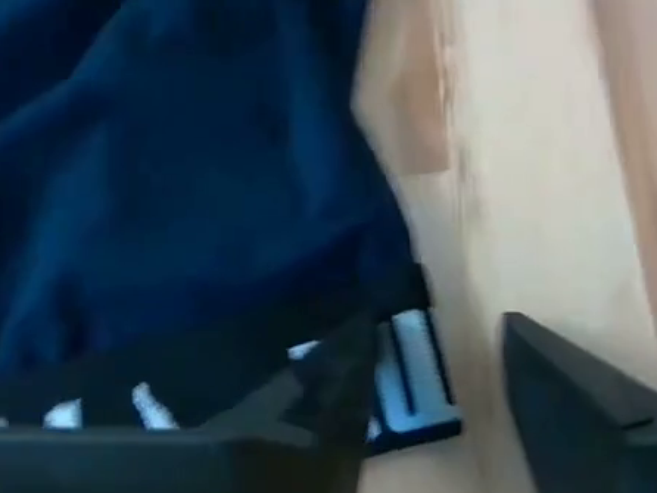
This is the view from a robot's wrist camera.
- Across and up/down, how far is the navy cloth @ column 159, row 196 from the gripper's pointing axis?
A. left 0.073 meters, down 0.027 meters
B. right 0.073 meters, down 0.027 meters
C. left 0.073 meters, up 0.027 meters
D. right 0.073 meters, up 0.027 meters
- C.
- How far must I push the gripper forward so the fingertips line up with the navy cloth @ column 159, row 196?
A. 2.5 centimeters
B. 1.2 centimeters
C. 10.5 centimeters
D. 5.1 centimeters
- A.
